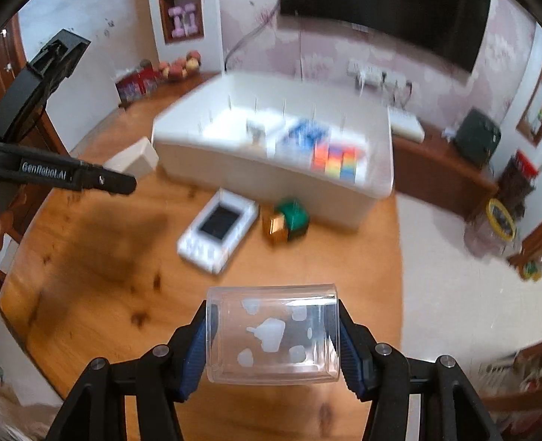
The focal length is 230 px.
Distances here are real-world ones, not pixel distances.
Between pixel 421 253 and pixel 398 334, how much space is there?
0.98 m

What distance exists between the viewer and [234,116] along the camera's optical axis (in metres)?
0.42

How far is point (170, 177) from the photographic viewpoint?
318mm

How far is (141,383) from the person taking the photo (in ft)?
0.16

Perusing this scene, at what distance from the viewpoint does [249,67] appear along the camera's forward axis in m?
1.17

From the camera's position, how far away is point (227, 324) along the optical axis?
0.09m

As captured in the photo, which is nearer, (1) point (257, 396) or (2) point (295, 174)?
(1) point (257, 396)

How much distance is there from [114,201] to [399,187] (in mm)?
1276

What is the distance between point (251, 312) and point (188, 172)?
243mm

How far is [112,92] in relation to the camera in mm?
1629

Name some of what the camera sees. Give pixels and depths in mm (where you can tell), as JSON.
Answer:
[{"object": "clear box", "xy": [273, 332]}, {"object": "green-and-orange cube", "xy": [288, 222], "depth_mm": 231}, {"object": "white tray", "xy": [263, 161], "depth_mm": 225}]

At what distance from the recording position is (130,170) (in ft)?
0.54

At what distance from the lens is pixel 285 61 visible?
1087 mm

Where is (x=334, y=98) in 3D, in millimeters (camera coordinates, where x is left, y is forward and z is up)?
(-107, 352, 214)

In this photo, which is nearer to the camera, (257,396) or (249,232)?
(257,396)

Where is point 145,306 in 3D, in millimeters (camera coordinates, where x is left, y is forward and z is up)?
(136, 209, -88)

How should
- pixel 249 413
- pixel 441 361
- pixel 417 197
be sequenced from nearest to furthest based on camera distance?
1. pixel 441 361
2. pixel 249 413
3. pixel 417 197

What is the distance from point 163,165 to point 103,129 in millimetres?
2229
